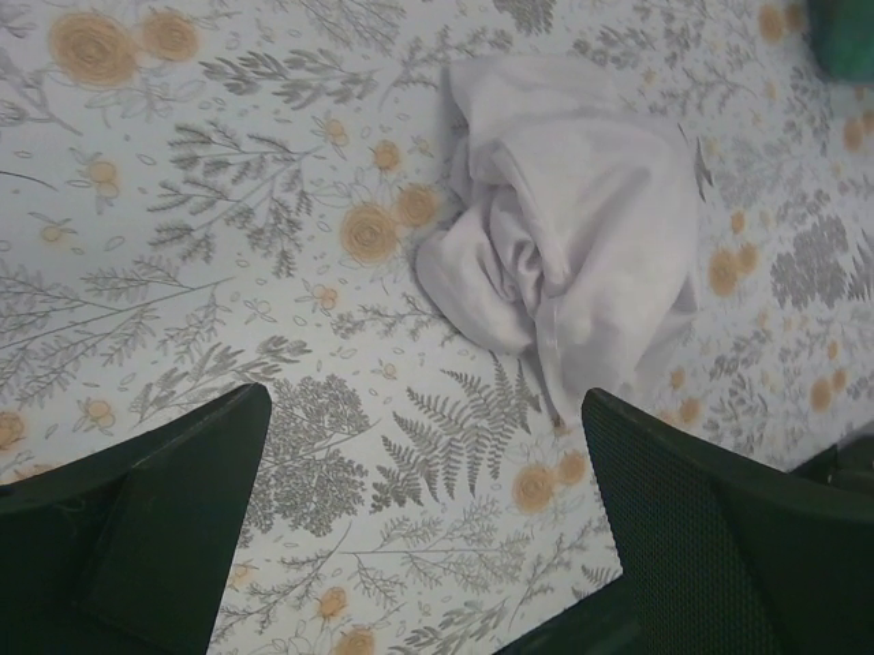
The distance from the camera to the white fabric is 35 centimetres.
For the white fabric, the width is 17 centimetres.
